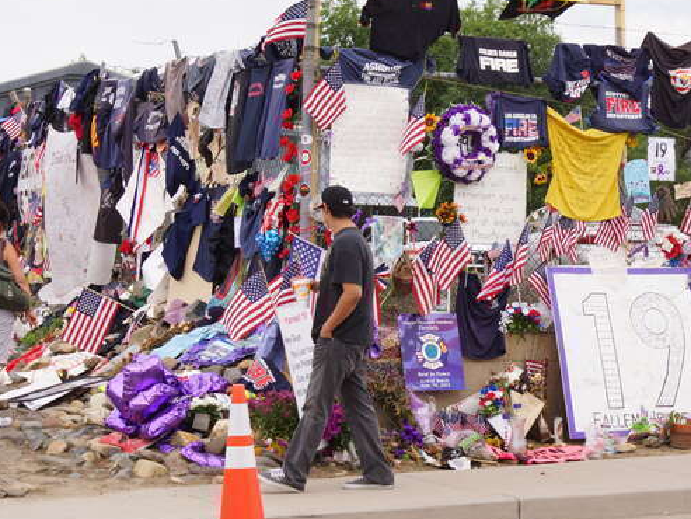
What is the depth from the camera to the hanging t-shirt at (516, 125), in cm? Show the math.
Edge pixels: (487, 108), (546, 108)
True span across the view ≈ 39.3 cm
Span in pixels = 546 - 487 = 59 px
Focal length ≈ 2550 px
Depth = focal length × true span / span in pixels = 2550 × 39.3 / 59 = 1698.6 cm
